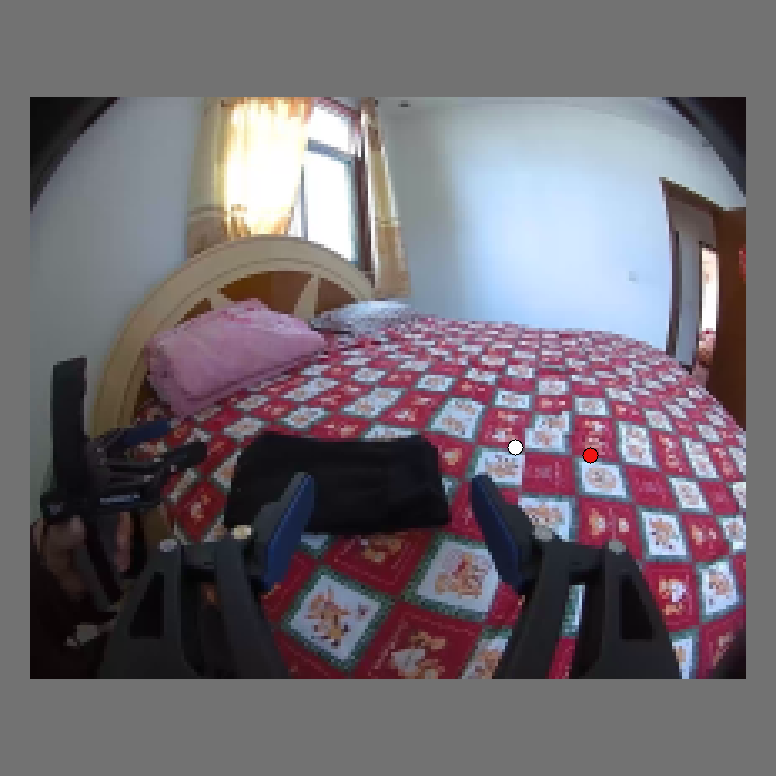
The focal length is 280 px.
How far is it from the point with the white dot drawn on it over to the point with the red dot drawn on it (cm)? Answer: 13.6cm
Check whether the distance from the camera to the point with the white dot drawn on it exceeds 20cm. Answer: Yes
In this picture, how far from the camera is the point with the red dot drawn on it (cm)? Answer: 36.2cm
